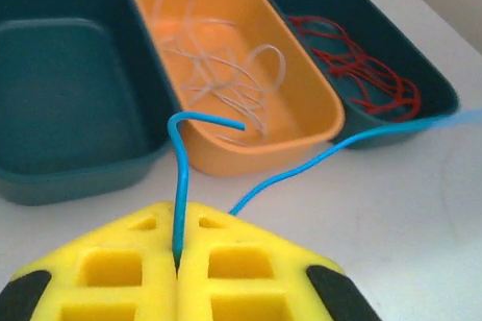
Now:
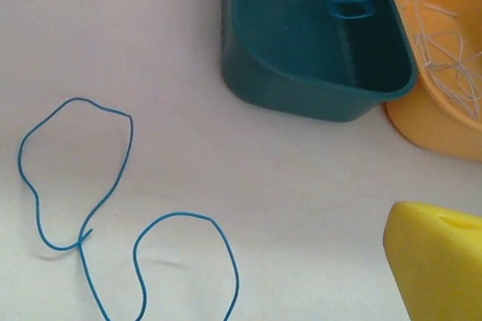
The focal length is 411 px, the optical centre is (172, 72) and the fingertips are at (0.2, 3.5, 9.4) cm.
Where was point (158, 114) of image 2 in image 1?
out of view
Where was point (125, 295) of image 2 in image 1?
out of view
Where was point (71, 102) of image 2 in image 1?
out of view
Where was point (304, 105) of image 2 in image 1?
[79, 191]
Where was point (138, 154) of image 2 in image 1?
out of view
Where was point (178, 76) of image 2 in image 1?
out of view
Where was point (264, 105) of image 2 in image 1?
[43, 203]
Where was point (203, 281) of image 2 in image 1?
out of view
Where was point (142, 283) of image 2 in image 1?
out of view
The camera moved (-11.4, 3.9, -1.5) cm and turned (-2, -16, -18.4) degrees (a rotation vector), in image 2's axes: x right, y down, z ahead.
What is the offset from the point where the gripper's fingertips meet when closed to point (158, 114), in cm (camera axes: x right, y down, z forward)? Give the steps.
Match in image 1: out of view, so can't triangulate
Depth by eye ~ 33.2 cm
Right of the camera = (x - centre x) * depth / focal length = (158 - 172) * 33.2 / 411 = -1.1 cm
Down from the camera = (y - centre y) * depth / focal length = (114 - 72) * 33.2 / 411 = 3.4 cm
Offset = (right, down, depth) - fingertips = (-1.1, 3.4, 33.2) - (0.2, 3.5, 9.4) = (-1.3, -0.1, 23.8) cm
Between the fingers? no
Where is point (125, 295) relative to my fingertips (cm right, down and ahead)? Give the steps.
Match in image 1: out of view, so can't triangulate
Depth by eye ~ 25.0 cm
Right of the camera = (x - centre x) * depth / focal length = (125 - 172) * 25.0 / 411 = -2.9 cm
Down from the camera = (y - centre y) * depth / focal length = (295 - 72) * 25.0 / 411 = 13.6 cm
Offset = (right, down, depth) - fingertips = (-2.9, 13.6, 25.0) - (0.2, 3.5, 9.4) = (-3.1, 10.1, 15.6) cm
Between the fingers? no
